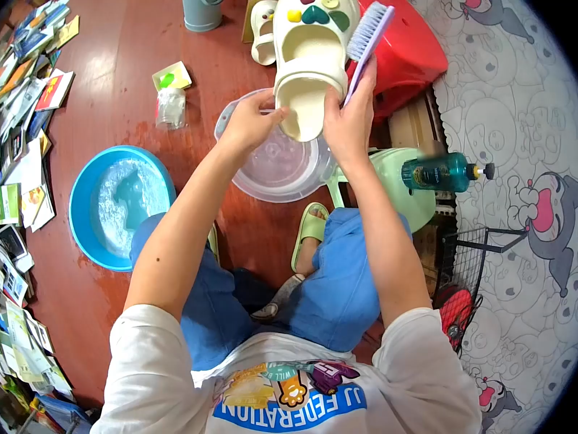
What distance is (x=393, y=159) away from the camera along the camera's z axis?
1.753 feet

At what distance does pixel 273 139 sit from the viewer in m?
0.726

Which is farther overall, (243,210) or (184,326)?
(243,210)

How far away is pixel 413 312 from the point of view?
0.235 meters

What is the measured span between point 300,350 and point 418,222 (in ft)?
1.587

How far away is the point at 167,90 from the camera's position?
541mm

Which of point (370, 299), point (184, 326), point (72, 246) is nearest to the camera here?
point (184, 326)

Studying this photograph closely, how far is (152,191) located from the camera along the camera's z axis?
22.69 inches

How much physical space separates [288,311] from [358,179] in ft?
1.168

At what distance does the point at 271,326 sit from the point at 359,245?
29.3 centimetres

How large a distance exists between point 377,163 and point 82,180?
85.4cm

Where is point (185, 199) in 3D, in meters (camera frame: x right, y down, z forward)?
(-0.117, -0.021, 0.234)

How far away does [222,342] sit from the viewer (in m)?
0.368

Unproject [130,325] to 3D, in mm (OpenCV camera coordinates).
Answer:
(-163, 114, 168)

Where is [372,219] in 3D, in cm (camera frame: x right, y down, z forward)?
(11.4, 0.3, 28.9)

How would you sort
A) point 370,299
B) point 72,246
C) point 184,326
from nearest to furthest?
1. point 184,326
2. point 370,299
3. point 72,246

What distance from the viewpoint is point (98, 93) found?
21.16 inches

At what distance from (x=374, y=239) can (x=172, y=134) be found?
0.700 metres

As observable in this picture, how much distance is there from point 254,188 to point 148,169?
0.336 metres

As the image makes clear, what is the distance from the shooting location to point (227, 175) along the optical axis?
25.7cm

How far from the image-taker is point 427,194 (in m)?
0.583
